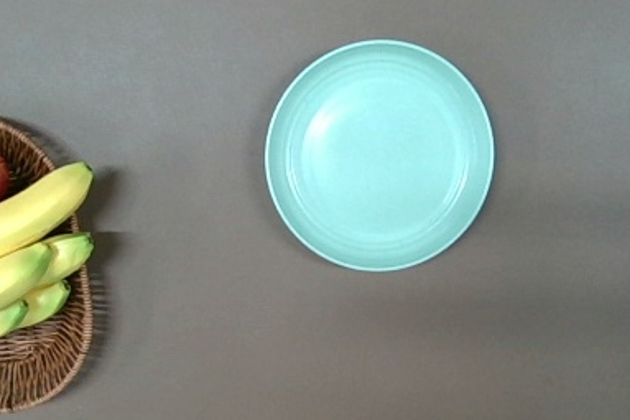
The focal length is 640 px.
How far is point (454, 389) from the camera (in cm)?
62.2
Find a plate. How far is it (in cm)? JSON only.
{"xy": [380, 150], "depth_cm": 56.9}
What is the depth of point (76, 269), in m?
0.552
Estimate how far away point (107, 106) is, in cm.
57.3
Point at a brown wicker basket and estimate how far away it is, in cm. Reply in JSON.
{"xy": [10, 373], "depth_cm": 61.3}
